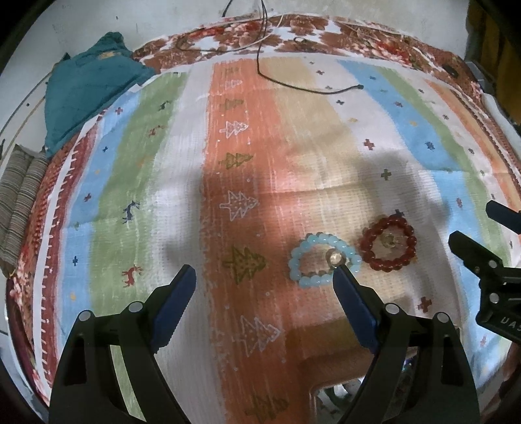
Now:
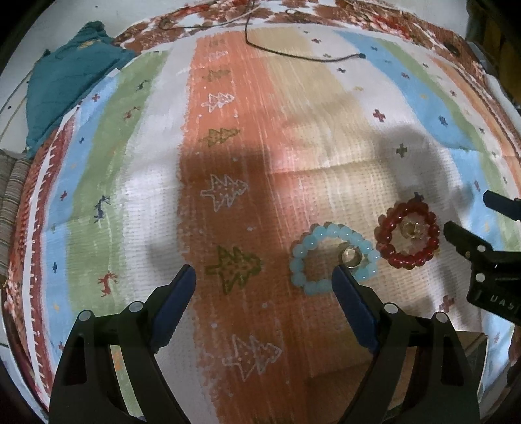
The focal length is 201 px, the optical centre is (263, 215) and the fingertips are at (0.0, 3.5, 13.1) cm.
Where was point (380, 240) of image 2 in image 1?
[362, 247]
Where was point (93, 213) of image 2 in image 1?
[122, 215]
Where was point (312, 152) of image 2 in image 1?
[310, 176]
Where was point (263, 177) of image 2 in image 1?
[270, 195]
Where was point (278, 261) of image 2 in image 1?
[279, 260]
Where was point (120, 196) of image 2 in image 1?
[149, 203]
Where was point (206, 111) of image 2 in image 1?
[224, 137]
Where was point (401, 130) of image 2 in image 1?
[387, 157]
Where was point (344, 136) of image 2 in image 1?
[337, 163]
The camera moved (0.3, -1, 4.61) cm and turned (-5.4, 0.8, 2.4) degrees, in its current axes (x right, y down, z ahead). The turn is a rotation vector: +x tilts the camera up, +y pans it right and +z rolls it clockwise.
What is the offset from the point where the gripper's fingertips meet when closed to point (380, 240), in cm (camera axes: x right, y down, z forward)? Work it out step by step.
In image 1: (362, 247)
Lens distortion: too large to triangulate
Estimated depth ~ 15.1 cm
Right of the camera ~ 10.1 cm
Down from the camera ~ 2.2 cm
Offset = (right, down, depth) - fingertips = (10.1, 2.2, 15.1) - (0.0, 3.5, 13.1) = (10.1, -1.3, 2.0) cm
Is that point where the fingertips would close? no
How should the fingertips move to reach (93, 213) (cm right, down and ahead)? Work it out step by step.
In image 1: (122, 215)
Lens distortion: too large to triangulate
Estimated depth ~ 16.9 cm
Right of the camera ~ -19.5 cm
Down from the camera ~ -0.2 cm
Offset = (right, down, depth) - fingertips = (-19.5, -0.2, 16.9) - (0.0, 3.5, 13.1) = (-19.5, -3.7, 3.8) cm
Is that point where the fingertips would close? no
